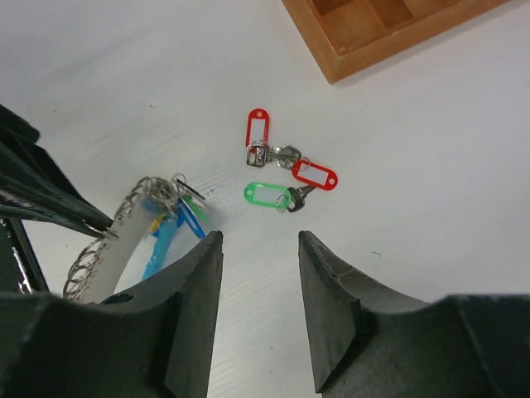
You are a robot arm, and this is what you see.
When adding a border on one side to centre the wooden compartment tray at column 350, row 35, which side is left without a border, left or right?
left

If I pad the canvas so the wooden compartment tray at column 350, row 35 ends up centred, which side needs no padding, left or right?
left

